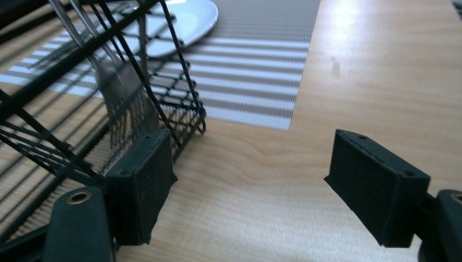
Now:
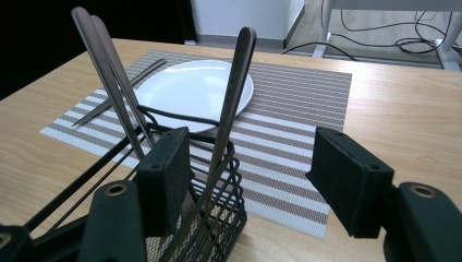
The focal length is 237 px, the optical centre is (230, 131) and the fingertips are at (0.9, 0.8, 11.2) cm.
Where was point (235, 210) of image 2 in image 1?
[193, 107]
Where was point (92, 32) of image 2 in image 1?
out of view
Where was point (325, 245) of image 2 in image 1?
[289, 135]
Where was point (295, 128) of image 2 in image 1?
[263, 45]
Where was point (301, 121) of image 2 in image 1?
[268, 39]
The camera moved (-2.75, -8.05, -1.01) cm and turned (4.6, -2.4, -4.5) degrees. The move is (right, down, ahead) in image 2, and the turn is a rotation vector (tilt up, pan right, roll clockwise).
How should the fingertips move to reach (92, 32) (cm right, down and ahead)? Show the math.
Match in image 1: out of view, so can't triangulate
Estimated depth ≈ 15.0 cm
Right of the camera = (x − centre x) × depth ÷ focal length = (92 − 230) × 15.0 ÷ 237 = -8.7 cm
Down from the camera = (y − centre y) × depth ÷ focal length = (32 − 131) × 15.0 ÷ 237 = -6.3 cm
Offset = (right, down, depth) − fingertips = (-8.7, -6.3, 15.0) − (0.9, 0.8, 11.2) = (-9.6, -7.1, 3.8) cm
Between the fingers? no
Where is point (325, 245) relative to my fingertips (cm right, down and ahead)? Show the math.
Match in image 1: (289, 135)
Lens distortion: small
With the camera's turn undone = (289, 135) rotated by (-4.6, 2.4, 4.5) degrees = (299, 159)
Parallax in y = 159 − 245 = -86 px
Pixels from centre = 159 − 131 = 28 px
Depth = (focal length × move down − pixels from centre × move ahead) ÷ parallax = (237 × (-8.05) − 28 × (-1.01)) ÷ (-86) = (-1907.85 − (-28.28)) ÷ (-86) = -1879.57 ÷ (-86) = 21.9 cm
Right of the camera = (x − centre x) × depth ÷ focal length = (325 − 230) × 21.9 ÷ 237 = 8.8 cm
Down from the camera = (y − centre y) × depth ÷ focal length = (245 − 131) × 21.9 ÷ 237 = 10.5 cm
Offset = (right, down, depth) − fingertips = (8.8, 10.5, 21.9) − (0.9, 0.8, 11.2) = (7.9, 9.7, 10.7) cm
Between the fingers? no
